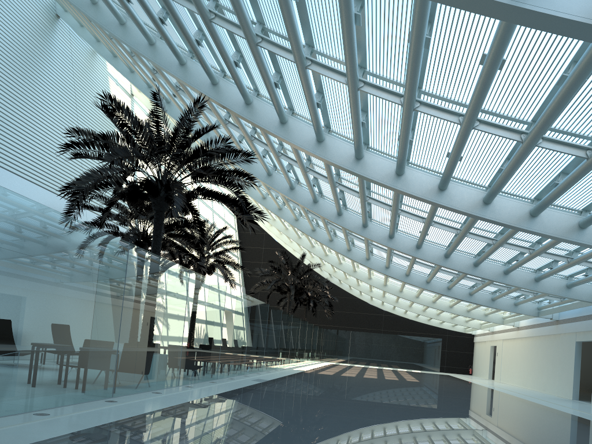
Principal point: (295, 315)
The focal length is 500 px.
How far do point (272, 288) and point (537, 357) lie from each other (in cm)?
2358

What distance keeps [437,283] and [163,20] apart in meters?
15.7

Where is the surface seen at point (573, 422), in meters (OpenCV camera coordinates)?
(6.33, 2.45, 11.51)

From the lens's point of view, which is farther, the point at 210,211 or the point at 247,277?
the point at 247,277

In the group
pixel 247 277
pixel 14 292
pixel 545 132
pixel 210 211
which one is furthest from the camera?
pixel 247 277

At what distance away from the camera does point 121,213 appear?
652 inches

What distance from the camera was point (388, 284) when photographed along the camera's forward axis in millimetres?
28744

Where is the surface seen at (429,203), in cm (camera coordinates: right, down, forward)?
(286, -242, 1083)

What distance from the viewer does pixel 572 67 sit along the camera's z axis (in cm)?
602

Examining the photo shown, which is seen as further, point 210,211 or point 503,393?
point 210,211

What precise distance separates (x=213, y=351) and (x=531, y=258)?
8859mm

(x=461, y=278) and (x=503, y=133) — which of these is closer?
(x=503, y=133)

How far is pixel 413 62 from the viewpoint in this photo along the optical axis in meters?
6.59

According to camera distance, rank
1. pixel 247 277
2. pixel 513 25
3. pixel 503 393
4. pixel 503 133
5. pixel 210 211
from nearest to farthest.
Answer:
pixel 513 25 < pixel 503 133 < pixel 503 393 < pixel 210 211 < pixel 247 277

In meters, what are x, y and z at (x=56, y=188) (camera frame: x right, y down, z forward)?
(-8.46, -4.50, 17.84)

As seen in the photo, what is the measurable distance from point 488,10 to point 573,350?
1795cm

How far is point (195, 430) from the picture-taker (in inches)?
255

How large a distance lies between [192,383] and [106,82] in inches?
681

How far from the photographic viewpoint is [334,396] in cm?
1261

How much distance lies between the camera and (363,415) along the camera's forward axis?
943 centimetres

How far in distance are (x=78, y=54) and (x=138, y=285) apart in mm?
16579

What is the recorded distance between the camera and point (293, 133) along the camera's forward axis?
36.9 ft

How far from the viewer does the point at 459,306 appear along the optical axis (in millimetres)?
28059
